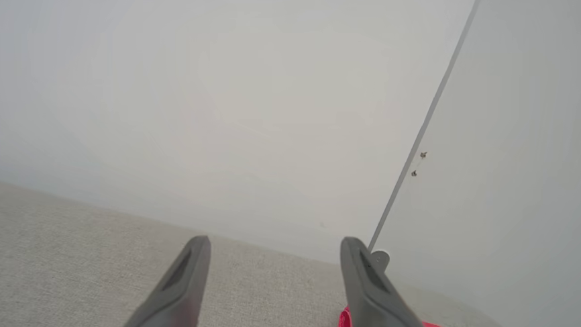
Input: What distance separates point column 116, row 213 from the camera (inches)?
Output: Approximately 15.9 in.
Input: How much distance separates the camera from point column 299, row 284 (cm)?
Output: 36.8 cm or so.
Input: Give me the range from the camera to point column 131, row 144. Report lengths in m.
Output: Roughly 0.563 m from the viewpoint.
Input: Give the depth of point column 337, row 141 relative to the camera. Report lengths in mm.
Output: Roughly 562 mm.
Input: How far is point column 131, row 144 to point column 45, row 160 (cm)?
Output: It comes to 16.9 cm.
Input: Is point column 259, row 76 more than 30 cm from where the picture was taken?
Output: yep
